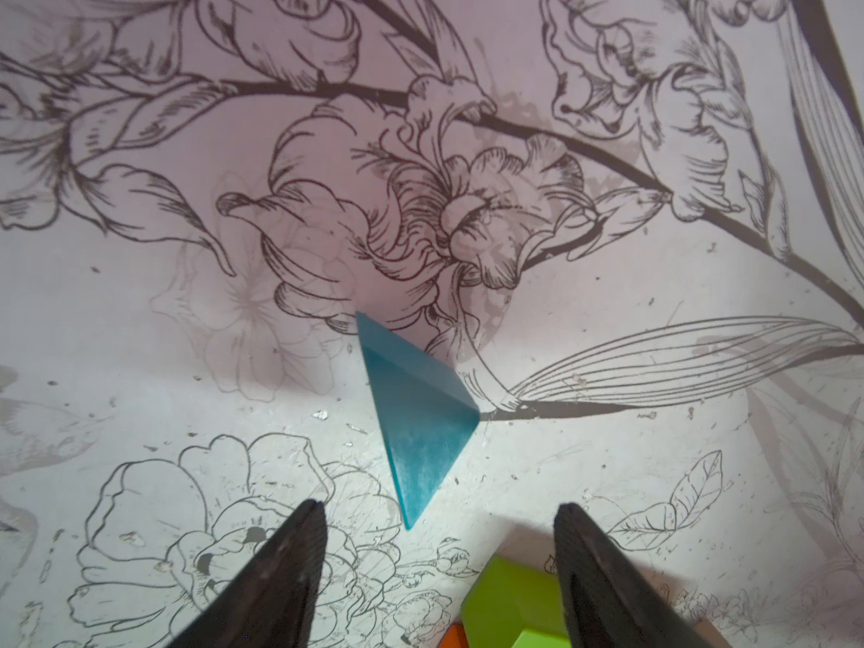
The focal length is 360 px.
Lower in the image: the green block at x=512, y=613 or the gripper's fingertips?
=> The green block at x=512, y=613
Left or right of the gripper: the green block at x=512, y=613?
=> right
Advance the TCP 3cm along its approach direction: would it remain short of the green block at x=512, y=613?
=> No
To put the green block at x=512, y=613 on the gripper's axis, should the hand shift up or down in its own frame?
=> Down
